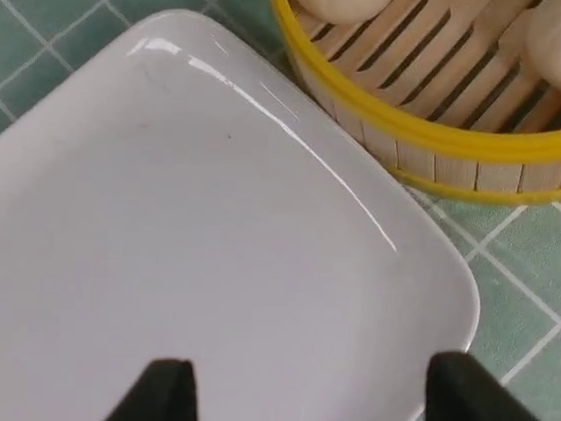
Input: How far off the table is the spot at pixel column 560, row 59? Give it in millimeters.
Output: Its height is 65mm.
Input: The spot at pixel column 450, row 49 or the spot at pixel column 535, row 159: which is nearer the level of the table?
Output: It's the spot at pixel column 450, row 49.
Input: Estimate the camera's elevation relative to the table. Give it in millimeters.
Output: The camera is at 413mm.
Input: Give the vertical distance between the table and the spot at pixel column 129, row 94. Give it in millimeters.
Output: It's 17mm up.
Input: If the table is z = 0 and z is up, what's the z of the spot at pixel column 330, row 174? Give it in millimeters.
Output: Its height is 18mm.
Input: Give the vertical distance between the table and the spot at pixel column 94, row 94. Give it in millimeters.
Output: It's 22mm up.
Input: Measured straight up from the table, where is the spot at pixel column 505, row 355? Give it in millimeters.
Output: Its height is 0mm.
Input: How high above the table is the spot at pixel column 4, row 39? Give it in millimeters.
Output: It's 0mm up.
